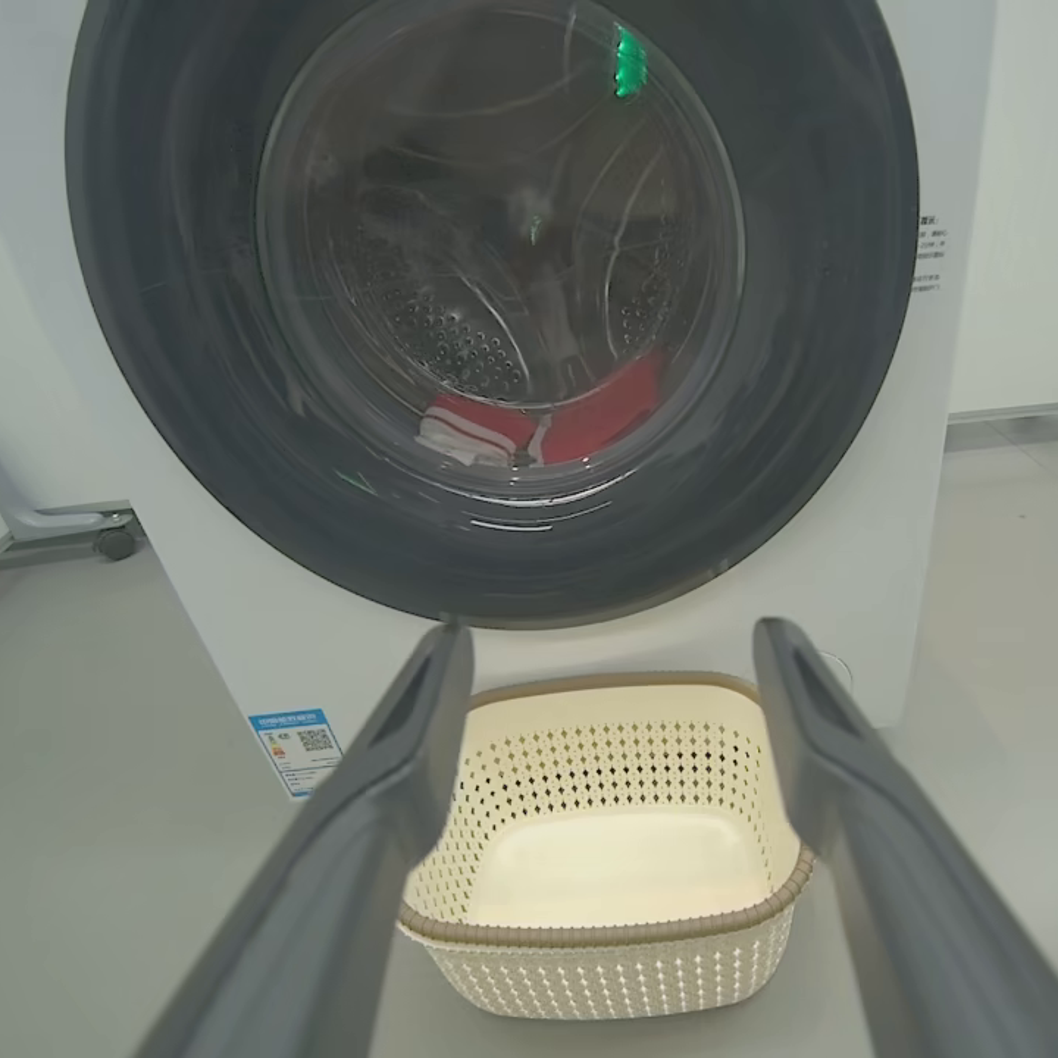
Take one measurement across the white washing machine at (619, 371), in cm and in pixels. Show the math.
Actual size ~ 58.7 cm
Edges: (72, 371), (949, 371)
Apparent size = 949 - 72 = 877 px
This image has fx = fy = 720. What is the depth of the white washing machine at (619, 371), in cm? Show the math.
Depth = focal length * actual size / apparent size = 720 * 58.7 / 877 = 48.2 cm
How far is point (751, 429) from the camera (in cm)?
47.9
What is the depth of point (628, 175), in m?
0.448
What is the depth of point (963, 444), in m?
1.275
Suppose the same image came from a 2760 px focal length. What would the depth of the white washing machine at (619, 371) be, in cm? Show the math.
Depth = focal length * actual size / apparent size = 2760 * 58.7 / 877 = 184.7 cm
